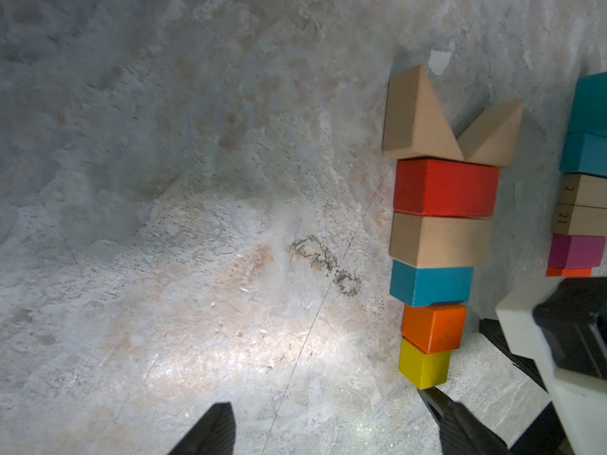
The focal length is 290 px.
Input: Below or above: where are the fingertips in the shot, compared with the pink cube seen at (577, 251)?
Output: below
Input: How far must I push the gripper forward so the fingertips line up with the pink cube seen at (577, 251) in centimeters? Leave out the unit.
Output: 17.3
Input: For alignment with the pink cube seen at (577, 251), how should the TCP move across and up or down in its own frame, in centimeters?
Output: 21.9 to the right; 3.2 down
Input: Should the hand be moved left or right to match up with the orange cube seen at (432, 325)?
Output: right
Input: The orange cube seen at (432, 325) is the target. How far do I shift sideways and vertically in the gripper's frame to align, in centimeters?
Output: 6.3 to the right; 3.8 down
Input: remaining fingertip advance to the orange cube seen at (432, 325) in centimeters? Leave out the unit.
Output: 8.6
